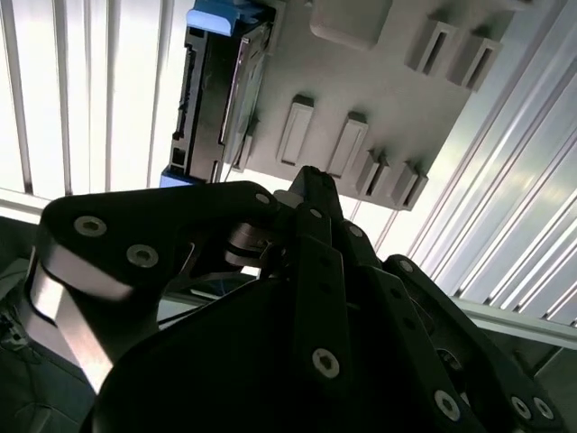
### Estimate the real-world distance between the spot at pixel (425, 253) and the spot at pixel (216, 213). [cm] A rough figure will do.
about 33cm

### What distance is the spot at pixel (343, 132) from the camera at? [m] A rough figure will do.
about 0.30m

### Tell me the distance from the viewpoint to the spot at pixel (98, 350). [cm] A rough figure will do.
about 7cm

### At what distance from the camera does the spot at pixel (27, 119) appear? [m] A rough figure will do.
about 0.32m

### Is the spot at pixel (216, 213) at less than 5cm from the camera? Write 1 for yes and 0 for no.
0

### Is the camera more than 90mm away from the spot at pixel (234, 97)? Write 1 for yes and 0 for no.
1

